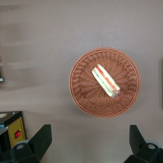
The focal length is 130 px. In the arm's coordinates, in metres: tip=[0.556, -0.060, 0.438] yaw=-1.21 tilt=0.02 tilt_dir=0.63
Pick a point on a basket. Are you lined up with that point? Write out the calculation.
Basket: at (83, 99)
Going straight down, the gripper lands at: (98, 81)
Offset right in the picture: about -0.069 m
Offset up in the picture: about -0.077 m
Picture right, in the arm's axes = (cos(yaw), sin(yaw)) = (cos(-1.21), sin(-1.21)) = (0.353, -0.936)
Picture up, in the arm's axes = (-sin(yaw), cos(yaw)) = (0.936, 0.353)
Move = offset right * picture right + offset up * picture up = -0.069 * (0.353, -0.936) + (-0.077) * (0.936, 0.353) = (-0.096, 0.037) m
New position = tip + move = (0.556, -0.060) + (-0.096, 0.037) = (0.460, -0.023) m
Distance to move = sqrt((-0.096)^2 + 0.037^2) = 0.103 m
Lined up (within 0.02 m)? 0.103 >= 0.02, so no
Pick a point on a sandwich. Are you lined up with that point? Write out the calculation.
Sandwich: at (105, 80)
Going straight down, the gripper lands at: (98, 81)
Offset right in the picture: about 0.028 m
Offset up in the picture: about 0.016 m
Picture right, in the arm's axes = (cos(yaw), sin(yaw)) = (cos(-1.21), sin(-1.21)) = (0.353, -0.936)
Picture up, in the arm's axes = (-sin(yaw), cos(yaw)) = (0.936, 0.353)
Move = offset right * picture right + offset up * picture up = 0.028 * (0.353, -0.936) + 0.016 * (0.936, 0.353) = (0.025, -0.021) m
New position = tip + move = (0.556, -0.060) + (0.025, -0.021) = (0.581, -0.081) m
Distance to move = sqrt(0.025^2 + (-0.021)^2) = 0.033 m
Lined up (within 0.02 m)? 0.033 >= 0.02, so no
